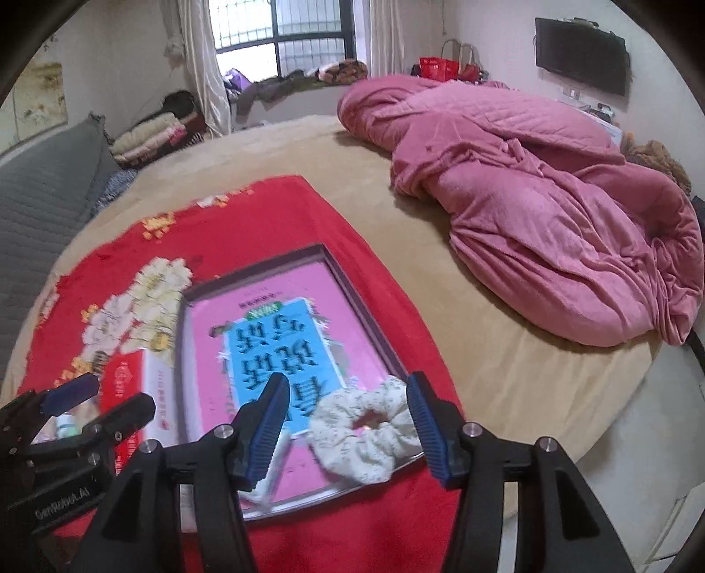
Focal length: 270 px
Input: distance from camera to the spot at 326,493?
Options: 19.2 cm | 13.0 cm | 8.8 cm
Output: 19.2 cm
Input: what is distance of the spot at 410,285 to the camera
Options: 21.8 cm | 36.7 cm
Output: 36.7 cm
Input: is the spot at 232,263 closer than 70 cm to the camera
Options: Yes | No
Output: Yes
